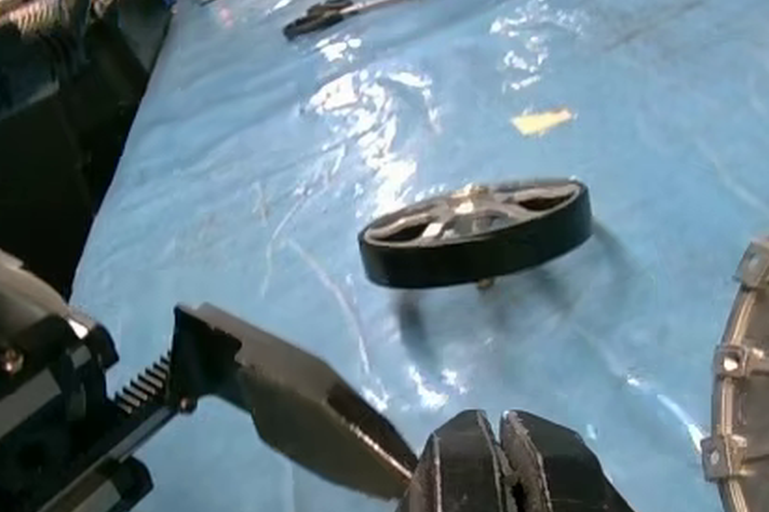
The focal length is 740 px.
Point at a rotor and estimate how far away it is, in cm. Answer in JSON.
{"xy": [473, 231], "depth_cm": 23.6}
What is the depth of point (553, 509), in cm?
7.1
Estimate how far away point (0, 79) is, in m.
0.135
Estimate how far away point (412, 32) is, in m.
0.557
